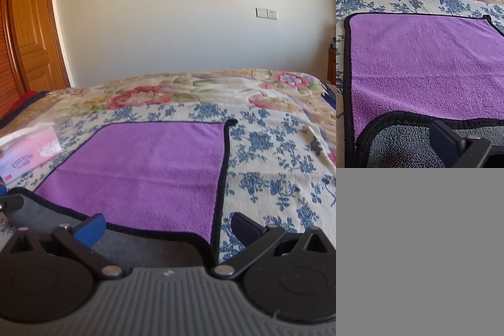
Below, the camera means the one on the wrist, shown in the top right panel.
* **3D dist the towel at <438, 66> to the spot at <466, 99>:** 2.5 inches
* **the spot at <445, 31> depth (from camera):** 15.2 inches
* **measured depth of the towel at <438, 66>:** 11.8 inches
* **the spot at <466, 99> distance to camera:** 10.2 inches
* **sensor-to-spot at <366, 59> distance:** 11.1 inches
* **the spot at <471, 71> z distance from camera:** 11.9 inches
